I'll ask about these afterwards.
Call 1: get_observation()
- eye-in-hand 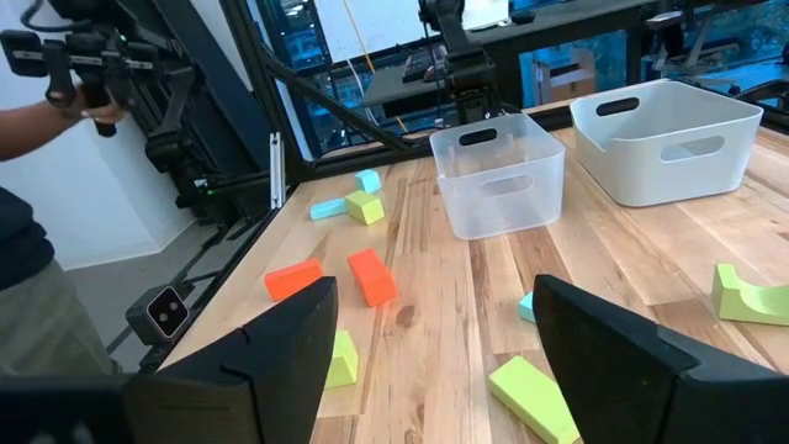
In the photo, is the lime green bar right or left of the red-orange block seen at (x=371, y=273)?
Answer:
Right.
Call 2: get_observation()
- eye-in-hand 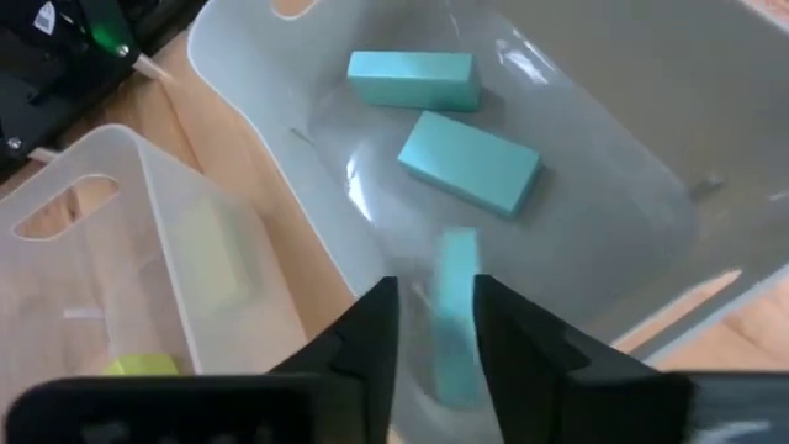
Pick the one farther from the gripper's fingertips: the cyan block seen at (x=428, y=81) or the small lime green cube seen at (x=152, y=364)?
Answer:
The small lime green cube.
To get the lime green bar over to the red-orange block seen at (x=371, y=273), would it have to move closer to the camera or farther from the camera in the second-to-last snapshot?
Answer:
Farther.
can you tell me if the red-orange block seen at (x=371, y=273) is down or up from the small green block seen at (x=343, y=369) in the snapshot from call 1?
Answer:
Up.
